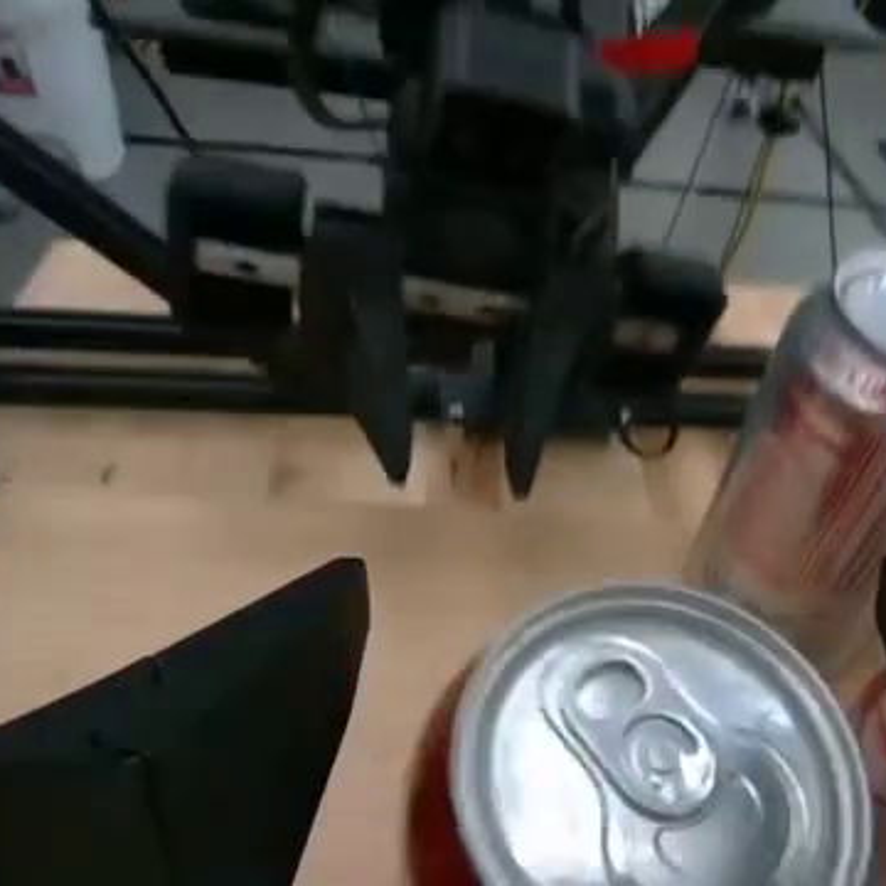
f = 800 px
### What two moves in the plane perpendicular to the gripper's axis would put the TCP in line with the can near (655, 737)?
0.2 inches to the right; 1.5 inches down

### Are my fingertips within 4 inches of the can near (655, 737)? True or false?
True

